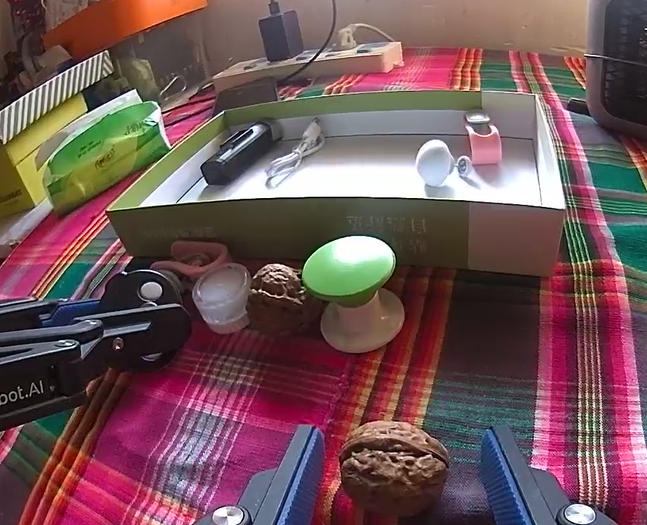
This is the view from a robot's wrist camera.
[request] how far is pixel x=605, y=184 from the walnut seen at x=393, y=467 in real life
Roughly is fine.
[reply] 213 mm
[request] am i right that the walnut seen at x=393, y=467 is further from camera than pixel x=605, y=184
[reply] No
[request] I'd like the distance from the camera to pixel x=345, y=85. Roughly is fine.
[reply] 432 mm
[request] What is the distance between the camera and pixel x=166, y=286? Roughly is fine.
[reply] 182 mm
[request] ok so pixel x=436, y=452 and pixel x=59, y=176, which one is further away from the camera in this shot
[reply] Pixel x=59, y=176
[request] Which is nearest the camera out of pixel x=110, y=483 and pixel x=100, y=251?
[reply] Pixel x=110, y=483
